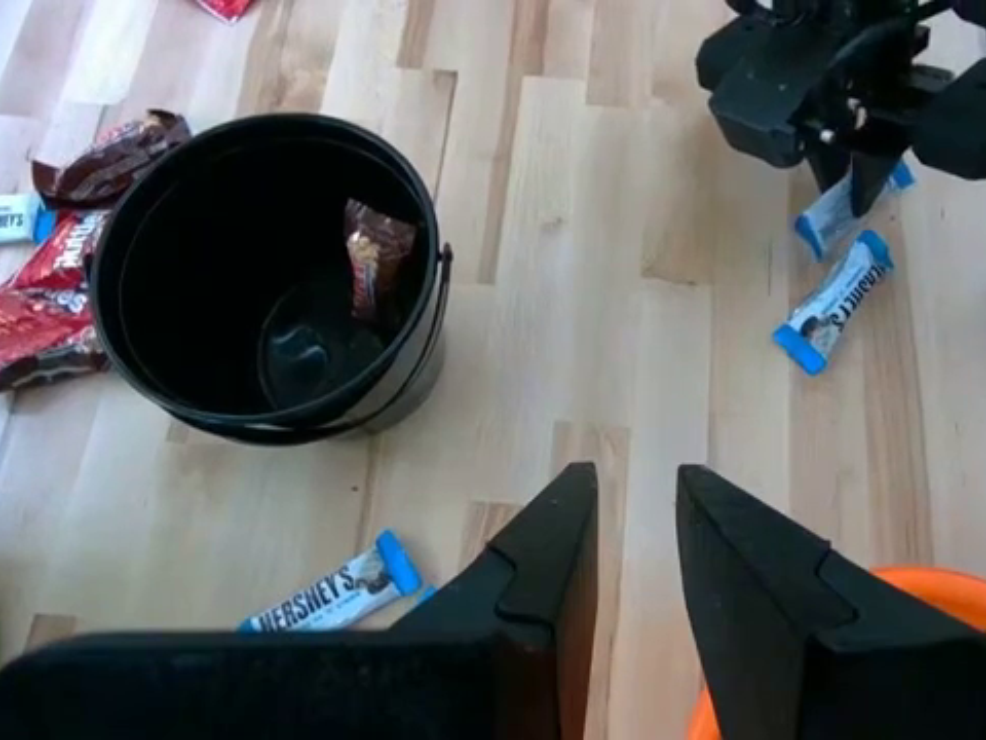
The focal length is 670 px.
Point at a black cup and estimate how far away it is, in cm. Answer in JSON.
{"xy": [268, 268], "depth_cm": 38.0}
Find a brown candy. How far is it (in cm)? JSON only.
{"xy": [378, 235], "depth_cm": 33.4}
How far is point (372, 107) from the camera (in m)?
0.44
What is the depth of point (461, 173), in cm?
42.6
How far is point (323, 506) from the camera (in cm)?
36.5
